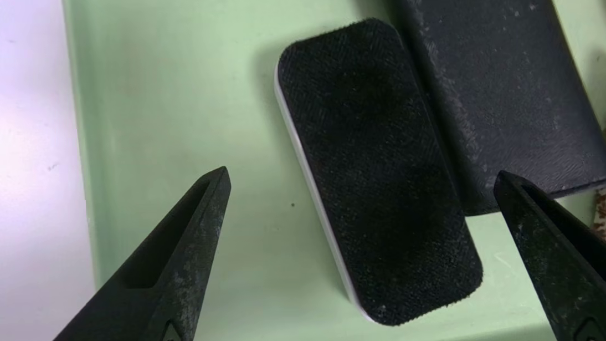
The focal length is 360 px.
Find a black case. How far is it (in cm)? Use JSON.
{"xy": [482, 32], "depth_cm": 14.8}
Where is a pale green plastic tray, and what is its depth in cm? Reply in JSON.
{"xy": [177, 47], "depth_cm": 17.1}
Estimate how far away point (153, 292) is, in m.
0.072
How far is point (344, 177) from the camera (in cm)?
14.4
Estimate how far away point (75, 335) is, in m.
0.063
